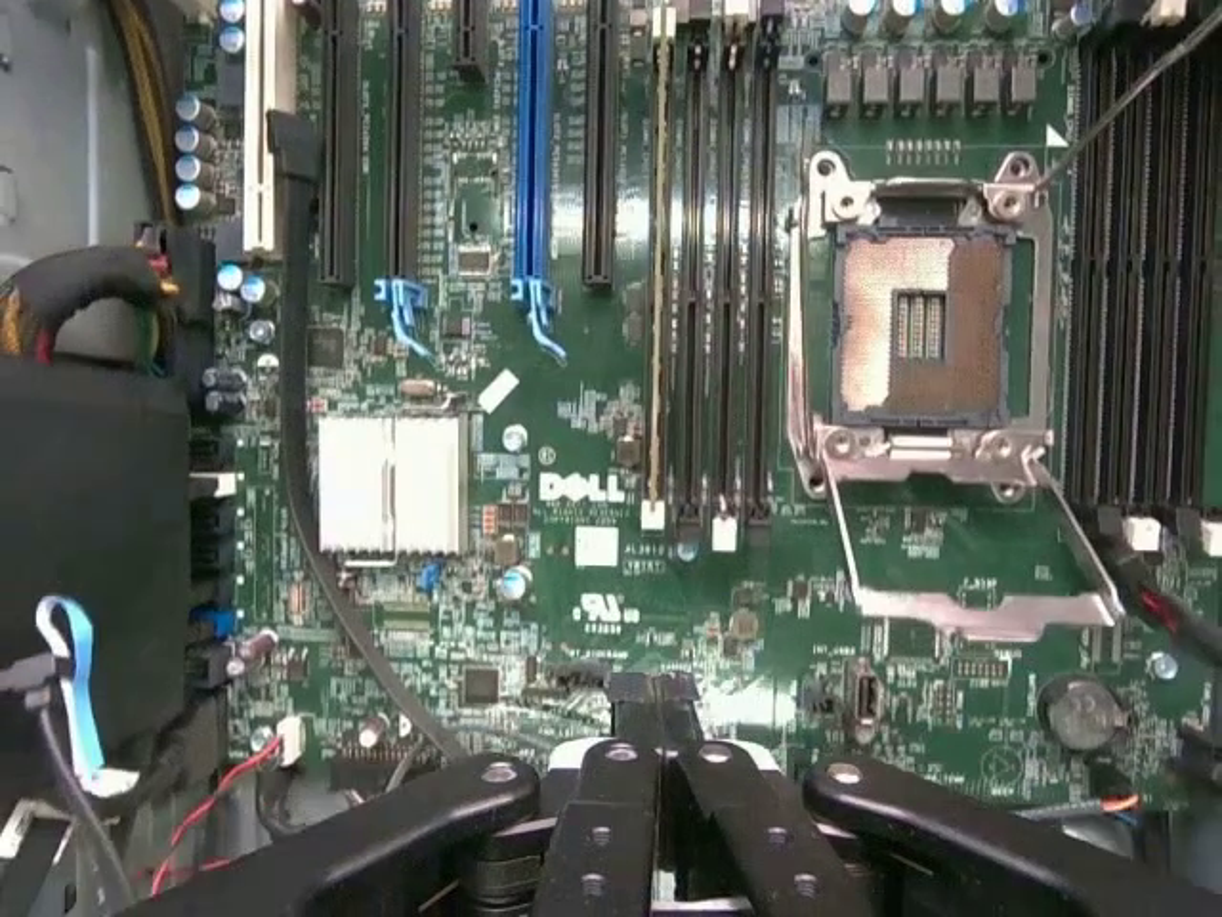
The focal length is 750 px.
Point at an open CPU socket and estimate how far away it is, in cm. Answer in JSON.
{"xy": [921, 327], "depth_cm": 22.3}
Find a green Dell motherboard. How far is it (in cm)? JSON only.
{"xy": [611, 574], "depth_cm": 23.5}
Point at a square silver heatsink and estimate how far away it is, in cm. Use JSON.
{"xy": [392, 482], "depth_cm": 23.0}
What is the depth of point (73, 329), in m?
0.206
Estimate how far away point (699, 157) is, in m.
0.226
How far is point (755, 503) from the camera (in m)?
0.225
